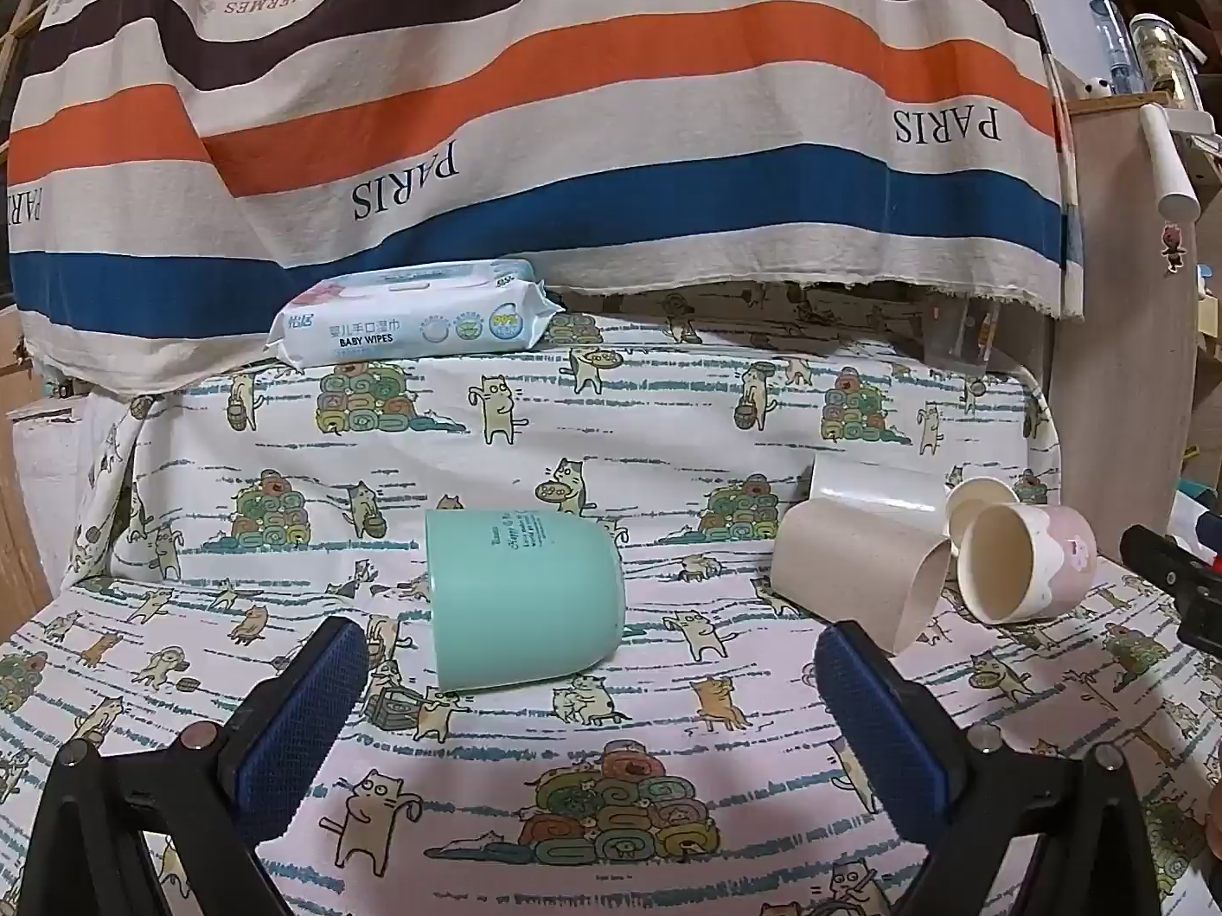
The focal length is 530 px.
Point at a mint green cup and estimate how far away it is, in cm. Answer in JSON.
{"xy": [526, 586], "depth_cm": 22.6}
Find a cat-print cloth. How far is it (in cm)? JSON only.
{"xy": [655, 833], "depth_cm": 17.0}
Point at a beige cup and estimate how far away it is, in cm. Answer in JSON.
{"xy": [1025, 563], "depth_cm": 25.8}
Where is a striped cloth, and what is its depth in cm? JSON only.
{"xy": [271, 91], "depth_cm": 29.4}
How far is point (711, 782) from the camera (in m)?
0.194
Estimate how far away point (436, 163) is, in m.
0.393
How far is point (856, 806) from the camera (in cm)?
16.9
